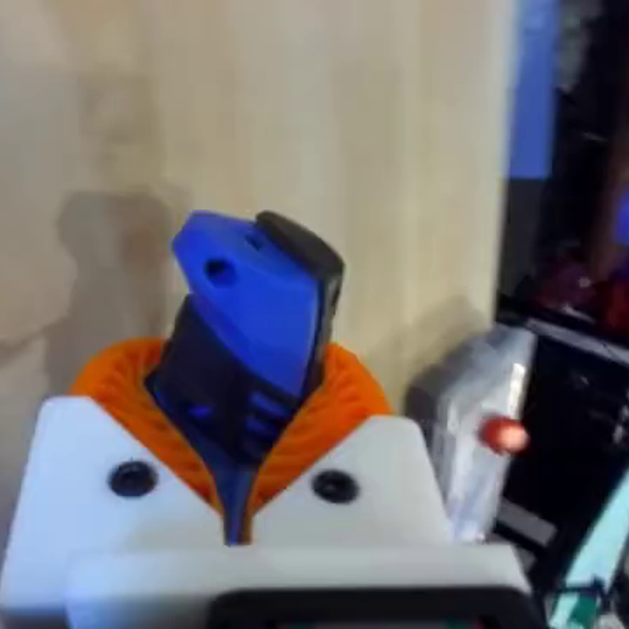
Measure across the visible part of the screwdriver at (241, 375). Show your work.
True size ≈ 4.1 cm
Endpoints: (160, 358), (314, 391)
Apparent size = √((314 - 160)² + (391 - 358)²) = 157 px
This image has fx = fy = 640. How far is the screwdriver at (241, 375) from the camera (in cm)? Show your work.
Distance from the camera = focal length · true size / apparent size = 640 · 4.1 / 157 = 16.7 cm
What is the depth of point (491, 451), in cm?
48.0
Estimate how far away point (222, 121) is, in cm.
22.8
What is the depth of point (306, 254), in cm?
16.1
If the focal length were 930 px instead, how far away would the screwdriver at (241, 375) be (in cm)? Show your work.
Distance from the camera = focal length · true size / apparent size = 930 · 4.1 / 157 = 24.3 cm
